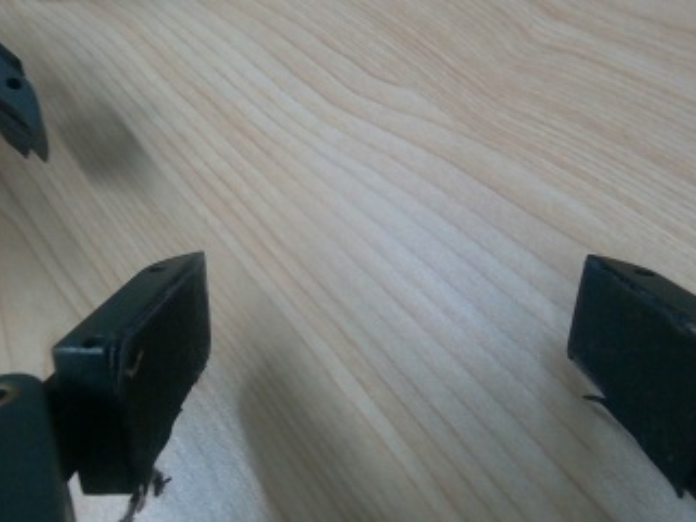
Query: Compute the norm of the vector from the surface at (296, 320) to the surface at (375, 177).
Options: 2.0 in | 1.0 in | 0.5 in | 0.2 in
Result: 2.0 in
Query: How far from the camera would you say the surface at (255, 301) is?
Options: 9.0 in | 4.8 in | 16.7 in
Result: 4.8 in
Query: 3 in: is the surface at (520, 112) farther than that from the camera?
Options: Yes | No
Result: Yes
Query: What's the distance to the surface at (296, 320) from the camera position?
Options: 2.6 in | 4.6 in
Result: 4.6 in
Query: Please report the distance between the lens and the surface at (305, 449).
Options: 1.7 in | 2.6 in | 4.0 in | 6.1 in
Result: 4.0 in
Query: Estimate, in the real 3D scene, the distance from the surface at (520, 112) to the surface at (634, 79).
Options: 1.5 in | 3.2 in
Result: 1.5 in
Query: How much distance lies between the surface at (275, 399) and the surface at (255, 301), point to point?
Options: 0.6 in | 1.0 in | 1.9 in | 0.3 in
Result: 1.0 in
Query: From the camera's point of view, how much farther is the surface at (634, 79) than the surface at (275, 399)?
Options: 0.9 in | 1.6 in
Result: 1.6 in
